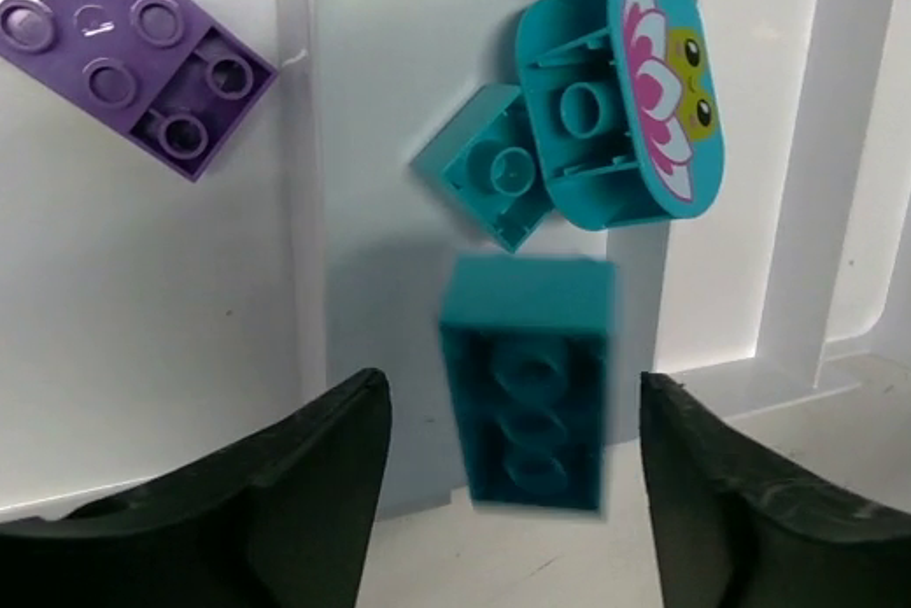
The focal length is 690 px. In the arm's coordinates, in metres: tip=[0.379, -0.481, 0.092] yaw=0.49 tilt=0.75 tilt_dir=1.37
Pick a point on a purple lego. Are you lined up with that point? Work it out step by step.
Purple lego: pixel (84, 18)
Where the gripper would land, going straight down: (512, 387)
Error right in the picture ≈ -0.067 m
Error up in the picture ≈ 0.076 m
Picture right, in the arm's axes = (cos(yaw), sin(yaw)) = (cos(0.49), sin(0.49)) = (0.882, 0.471)
Picture up, in the arm's axes = (-sin(yaw), cos(yaw)) = (-0.471, 0.882)
Move = error right * picture right + error up * picture up = -0.067 * (0.882, 0.471) + 0.076 * (-0.471, 0.882) = (-0.095, 0.035) m
Goal = tip + move = (0.379, -0.481) + (-0.095, 0.035) = (0.284, -0.446) m
Distance to move = sqrt((-0.095)^2 + 0.035^2) = 0.101 m
Lined up (within 0.02 m)? 0.101 >= 0.02, so no
